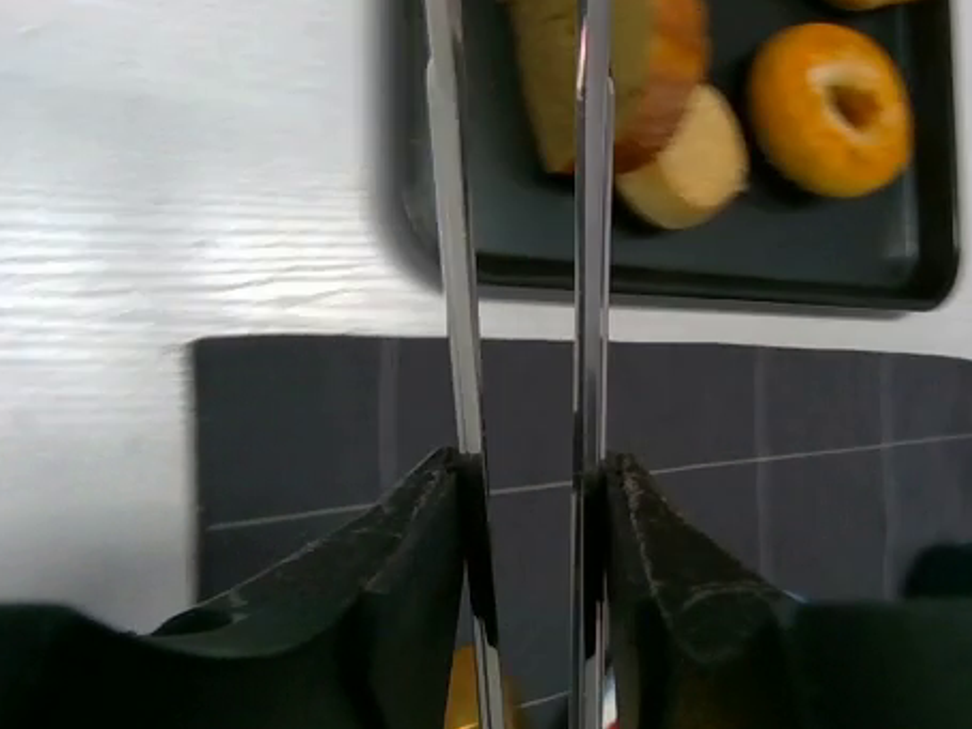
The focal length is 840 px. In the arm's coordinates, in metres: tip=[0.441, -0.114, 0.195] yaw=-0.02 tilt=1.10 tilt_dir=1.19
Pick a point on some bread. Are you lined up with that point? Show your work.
Bread: at (659, 41)
Spot straight below the gripper: (273, 466)
Gap right in the picture ≈ 0.102 m
Gap up in the picture ≈ 0.147 m
Picture right, in the arm's axes = (cos(yaw), sin(yaw)) = (cos(-0.02), sin(-0.02)) = (1.000, -0.020)
Picture up, in the arm's axes = (-sin(yaw), cos(yaw)) = (0.020, 1.000)
Move = gap right · picture right + gap up · picture up = 0.102 · (1.000, -0.020) + 0.147 · (0.020, 1.000) = (0.105, 0.145) m
Goal = tip + move = (0.441, -0.114) + (0.105, 0.145) = (0.546, 0.031) m
Length of the move = √(0.105² + 0.145²) = 0.179 m
Lined up (within 0.02 m)? 0.179 ≥ 0.02, so no
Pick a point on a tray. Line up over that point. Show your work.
Tray: at (883, 251)
Spot straight below the gripper: (273, 466)
Gap right in the picture ≈ 0.335 m
Gap up in the picture ≈ 0.123 m
Picture right, in the arm's axes = (cos(yaw), sin(yaw)) = (cos(-0.02), sin(-0.02)) = (1.000, -0.020)
Picture up, in the arm's axes = (-sin(yaw), cos(yaw)) = (0.020, 1.000)
Move = gap right · picture right + gap up · picture up = 0.335 · (1.000, -0.020) + 0.123 · (0.020, 1.000) = (0.337, 0.116) m
Goal = tip + move = (0.441, -0.114) + (0.337, 0.116) = (0.778, 0.002) m
Length of the move = √(0.337² + 0.116²) = 0.356 m
Already lined up (within 0.02 m)? 0.356 ≥ 0.02, so no
